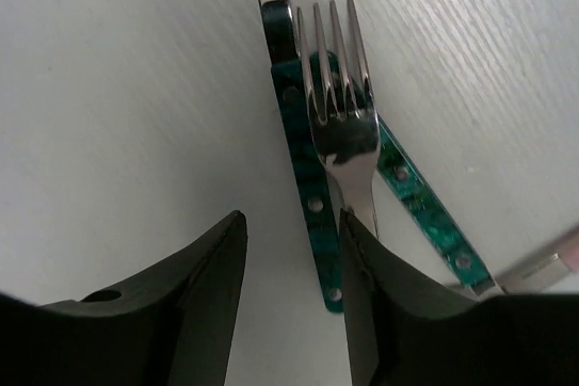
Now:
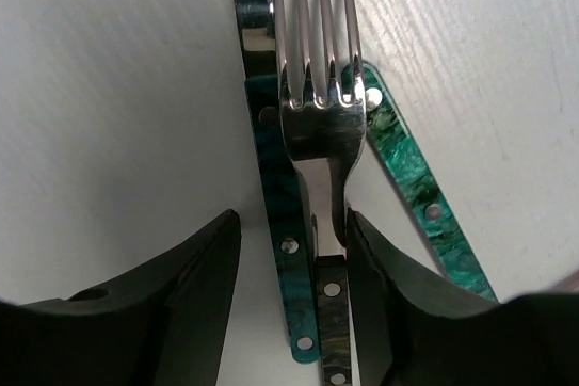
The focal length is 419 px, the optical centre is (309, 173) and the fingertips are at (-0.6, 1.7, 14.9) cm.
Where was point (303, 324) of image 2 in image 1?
[332, 276]
